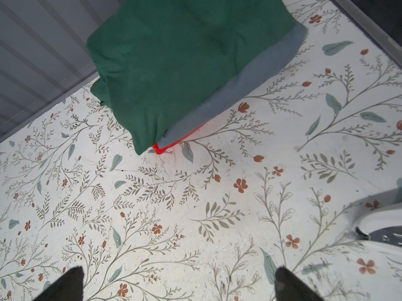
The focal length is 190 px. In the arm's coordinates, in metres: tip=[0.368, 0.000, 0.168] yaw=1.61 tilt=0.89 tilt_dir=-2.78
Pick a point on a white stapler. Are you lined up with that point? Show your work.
White stapler: pixel (395, 217)
Going straight down, the gripper lands at: (225, 259)
Offset right in the image: about 0.153 m
Offset up in the image: about 0.035 m
Image right, in the arm's axes = (cos(yaw), sin(yaw)) = (cos(1.61), sin(1.61)) = (-0.039, 0.999)
Image up, in the arm's axes = (-sin(yaw), cos(yaw)) = (-0.999, -0.039)
Move = offset right * image right + offset up * image up = 0.153 * (-0.039, 0.999) + 0.035 * (-0.999, -0.039) = (-0.041, 0.151) m
New position = tip + move = (0.368, 0.000) + (-0.041, 0.151) = (0.327, 0.151) m
Length of the move = sqrt((-0.041)^2 + 0.151^2) = 0.156 m
Lined up (within 0.02 m)? 0.156 >= 0.02, so no
